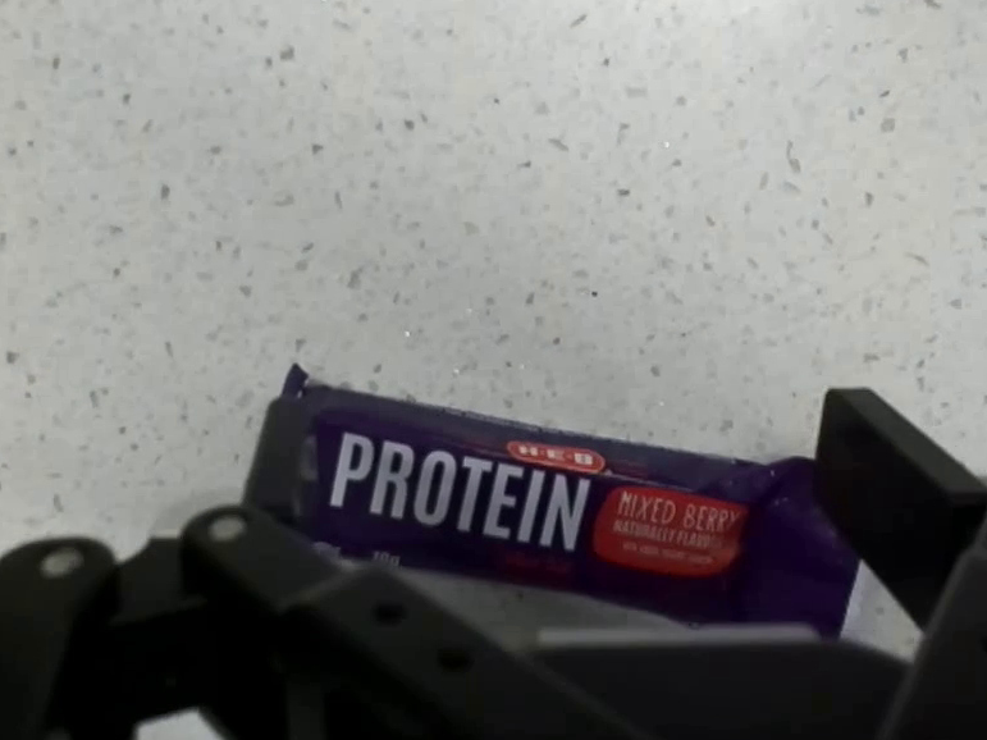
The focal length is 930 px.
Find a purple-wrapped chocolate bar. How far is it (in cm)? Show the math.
Position in the image: (680, 534)
Opposite edges: (541, 585), (569, 433)
Apparent span = √((569 - 541)² + (585 - 433)²) = 155 px
Actual span ≈ 3.5 cm
Depth = focal length × actual span / apparent span = 930 × 3.5 / 155 = 21.0 cm
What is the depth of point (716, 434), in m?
0.224
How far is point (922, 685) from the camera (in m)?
0.077
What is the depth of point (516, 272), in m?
0.216
